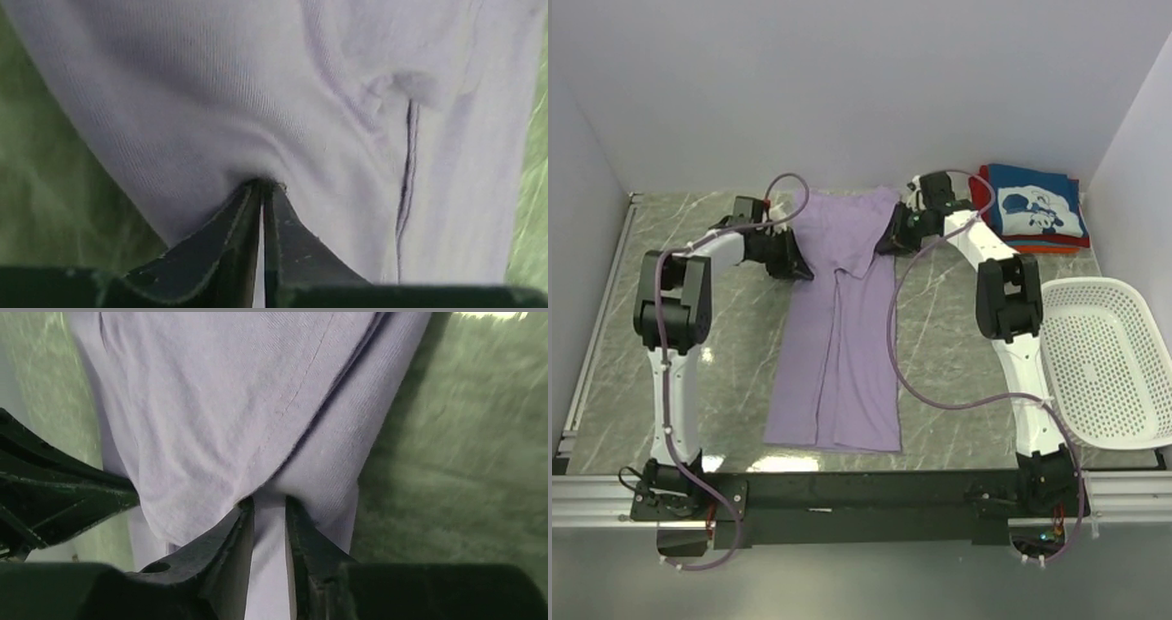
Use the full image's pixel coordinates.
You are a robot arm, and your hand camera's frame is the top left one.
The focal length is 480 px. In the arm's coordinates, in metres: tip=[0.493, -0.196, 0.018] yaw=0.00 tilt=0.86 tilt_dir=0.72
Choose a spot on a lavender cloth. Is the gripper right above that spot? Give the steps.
Lavender cloth: at (256, 25)
Spot straight below the gripper: (253, 188)
Error right in the image ≈ -0.004 m
Error up in the image ≈ 0.052 m
Image right, in the arm's axes = (cos(yaw), sin(yaw)) = (cos(0.00), sin(0.00)) = (1.000, 0.000)
Image up, in the arm's axes = (-sin(yaw), cos(yaw)) = (0.000, 1.000)
Move = error right · image right + error up · image up = -0.004 · (1.000, 0.000) + 0.052 · (0.000, 1.000) = (-0.004, 0.052) m
Goal = tip + move = (0.493, -0.196) + (-0.004, 0.052) = (0.489, -0.144) m
Length of the move = √((-0.004)² + 0.052²) = 0.052 m
Lined up (within 0.02 m)? 0.052 ≥ 0.02, so no
